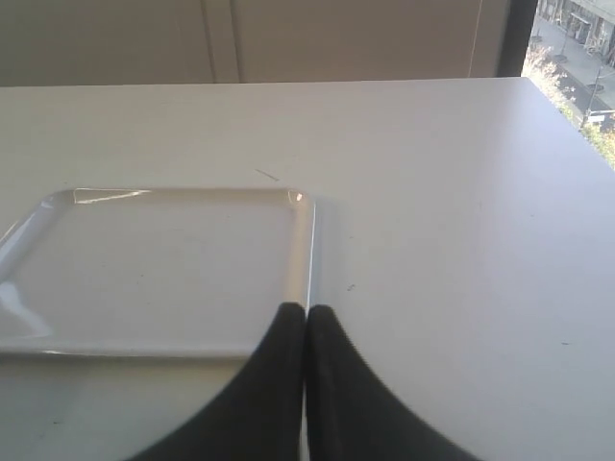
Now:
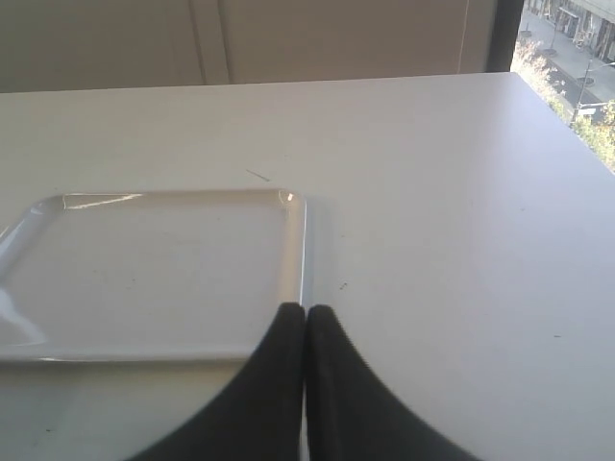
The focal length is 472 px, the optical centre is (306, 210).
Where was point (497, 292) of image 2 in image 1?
[505, 297]
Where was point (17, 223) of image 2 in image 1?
[28, 216]
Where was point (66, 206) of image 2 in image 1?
[76, 201]
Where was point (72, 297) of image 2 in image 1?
[81, 291]
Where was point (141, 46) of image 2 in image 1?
[153, 43]
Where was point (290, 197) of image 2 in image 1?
[299, 197]
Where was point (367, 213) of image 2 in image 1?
[375, 215]
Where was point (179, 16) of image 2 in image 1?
[191, 14]
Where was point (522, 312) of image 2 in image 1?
[530, 318]
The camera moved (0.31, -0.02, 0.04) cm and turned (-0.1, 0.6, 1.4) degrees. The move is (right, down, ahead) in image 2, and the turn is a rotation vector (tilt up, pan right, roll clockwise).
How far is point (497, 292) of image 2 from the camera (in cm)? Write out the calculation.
In image 1: (505, 297)
Lens distortion: small
Without the rotation = (505, 297) rotated by (0.1, -0.6, -1.4) degrees = (501, 291)
Parallax in x = 501 - 497 = 4 px, too small to triangulate
Estimated depth ≈ 35.3 cm
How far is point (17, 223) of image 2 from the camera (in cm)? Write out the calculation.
In image 1: (28, 216)
Lens distortion: small
Without the rotation = (28, 216) rotated by (0.1, -0.6, -1.4) degrees = (22, 222)
Parallax in x = 22 - 17 = 5 px, too small to triangulate
Estimated depth ≈ 44.9 cm
